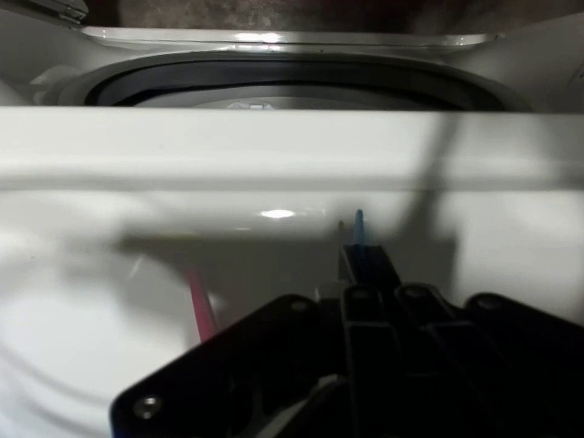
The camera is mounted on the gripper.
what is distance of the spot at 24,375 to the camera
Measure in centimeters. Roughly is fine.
22 cm

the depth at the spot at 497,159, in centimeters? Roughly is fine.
23 cm

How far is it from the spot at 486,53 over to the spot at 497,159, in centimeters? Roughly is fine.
43 cm

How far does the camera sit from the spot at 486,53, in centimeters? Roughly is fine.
59 cm

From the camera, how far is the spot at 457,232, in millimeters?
219 mm

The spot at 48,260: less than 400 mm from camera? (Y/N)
Y

